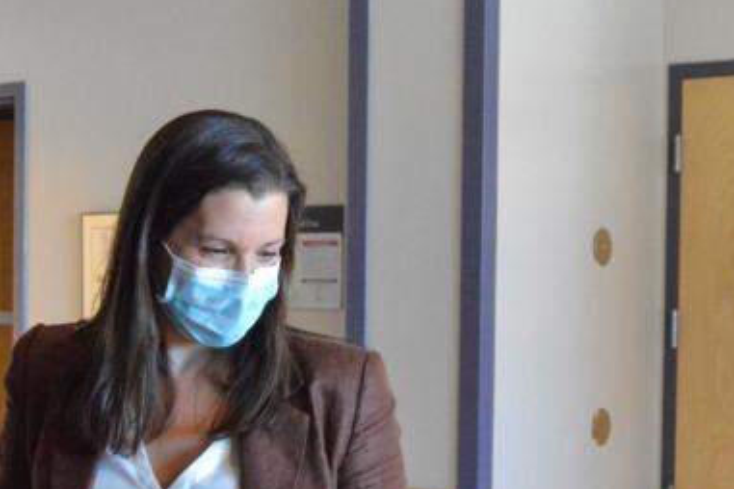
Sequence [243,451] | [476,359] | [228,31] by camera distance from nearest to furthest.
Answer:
[243,451] < [476,359] < [228,31]

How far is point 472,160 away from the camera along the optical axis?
461 cm

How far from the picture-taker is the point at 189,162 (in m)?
1.84

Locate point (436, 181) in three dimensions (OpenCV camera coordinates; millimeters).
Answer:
(192, -175, 4709)

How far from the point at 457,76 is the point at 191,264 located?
2884mm

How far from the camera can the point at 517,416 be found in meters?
4.74

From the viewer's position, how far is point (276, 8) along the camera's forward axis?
5293 mm

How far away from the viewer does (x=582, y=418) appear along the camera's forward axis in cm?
501

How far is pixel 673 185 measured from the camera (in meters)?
5.33

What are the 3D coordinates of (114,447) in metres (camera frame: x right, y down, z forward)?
(-0.27, 0.22, 1.79)

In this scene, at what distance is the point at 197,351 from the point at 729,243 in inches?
139

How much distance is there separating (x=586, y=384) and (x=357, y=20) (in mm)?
1265

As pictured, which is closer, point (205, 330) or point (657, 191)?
point (205, 330)

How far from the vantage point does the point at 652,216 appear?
531 centimetres

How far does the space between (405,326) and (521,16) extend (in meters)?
0.93

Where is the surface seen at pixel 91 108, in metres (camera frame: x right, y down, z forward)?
(-0.97, -0.48, 5.85)

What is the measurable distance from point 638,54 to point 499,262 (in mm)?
985

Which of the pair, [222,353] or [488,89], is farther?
[488,89]

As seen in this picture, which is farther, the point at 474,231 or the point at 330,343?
the point at 474,231

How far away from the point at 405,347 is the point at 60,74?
6.28 ft

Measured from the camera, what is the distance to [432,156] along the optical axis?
15.5 ft

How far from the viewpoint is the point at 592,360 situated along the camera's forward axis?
5.04 m

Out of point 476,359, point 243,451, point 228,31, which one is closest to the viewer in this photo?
point 243,451
